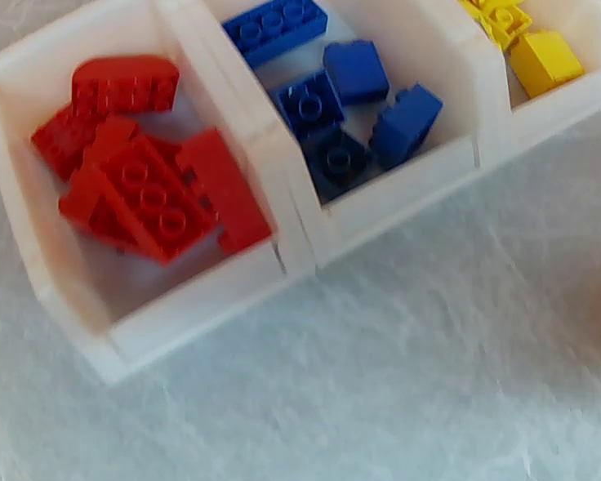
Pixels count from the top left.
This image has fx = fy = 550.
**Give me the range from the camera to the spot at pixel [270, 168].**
238 millimeters

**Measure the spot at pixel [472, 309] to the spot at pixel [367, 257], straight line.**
67 millimeters

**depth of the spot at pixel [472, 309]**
300 millimeters

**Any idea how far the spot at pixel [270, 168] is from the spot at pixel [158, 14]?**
116 millimeters

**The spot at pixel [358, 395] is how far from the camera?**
284 millimeters

